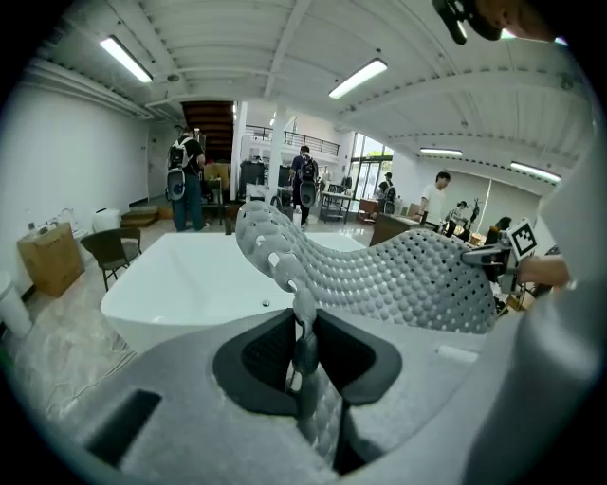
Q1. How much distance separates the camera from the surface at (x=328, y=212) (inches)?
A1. Roughly 156.0 inches.

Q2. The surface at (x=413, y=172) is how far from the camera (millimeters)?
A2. Depth: 4493 millimeters.

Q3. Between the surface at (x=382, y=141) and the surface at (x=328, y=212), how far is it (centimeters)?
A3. approx 284.5 centimeters

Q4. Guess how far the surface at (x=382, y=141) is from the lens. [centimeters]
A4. It's about 353.5 centimeters away.

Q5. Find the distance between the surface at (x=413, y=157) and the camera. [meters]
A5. 4.129 meters, roughly.

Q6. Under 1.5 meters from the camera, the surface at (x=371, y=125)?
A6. No

